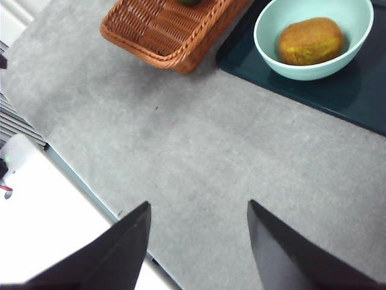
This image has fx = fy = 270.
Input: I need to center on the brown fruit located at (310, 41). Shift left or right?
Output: Right.
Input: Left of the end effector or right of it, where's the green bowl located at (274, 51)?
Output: Right.
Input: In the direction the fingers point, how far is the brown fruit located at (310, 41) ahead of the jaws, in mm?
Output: Roughly 215 mm.
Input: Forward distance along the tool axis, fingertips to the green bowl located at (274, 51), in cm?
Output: Roughly 25.5 cm.
